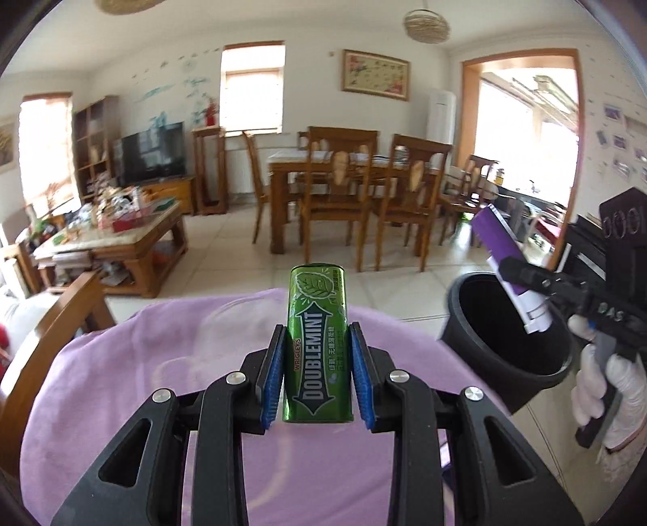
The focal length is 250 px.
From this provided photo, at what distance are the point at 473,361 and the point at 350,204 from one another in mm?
1572

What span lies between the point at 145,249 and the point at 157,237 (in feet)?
0.571

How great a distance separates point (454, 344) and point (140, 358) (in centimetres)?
44.1

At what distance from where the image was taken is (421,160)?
4.950 feet

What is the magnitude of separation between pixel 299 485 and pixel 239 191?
3.622m

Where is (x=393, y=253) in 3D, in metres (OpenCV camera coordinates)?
(0.705, -0.166, 2.247)

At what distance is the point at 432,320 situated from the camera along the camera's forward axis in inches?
58.38

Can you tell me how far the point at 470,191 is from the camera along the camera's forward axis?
2.486 m

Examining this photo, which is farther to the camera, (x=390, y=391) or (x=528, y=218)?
(x=528, y=218)

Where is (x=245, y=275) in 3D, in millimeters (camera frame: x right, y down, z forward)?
(-540, 29, 1823)

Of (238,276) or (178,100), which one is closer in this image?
(238,276)

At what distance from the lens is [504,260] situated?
5.88 inches

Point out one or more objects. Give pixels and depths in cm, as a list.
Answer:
- green Doublemint gum tin (316, 344): 10.9 cm
- cluttered coffee table (108, 239): 125.8 cm
- purple-covered table (141, 384): 21.8 cm
- black bin (509, 344): 44.0 cm
- purple bottle (499, 242): 15.4 cm

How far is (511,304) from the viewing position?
0.434 metres

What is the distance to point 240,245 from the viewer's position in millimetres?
2250

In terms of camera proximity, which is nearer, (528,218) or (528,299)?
(528,299)

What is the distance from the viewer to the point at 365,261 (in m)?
2.069

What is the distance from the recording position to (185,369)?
0.822ft
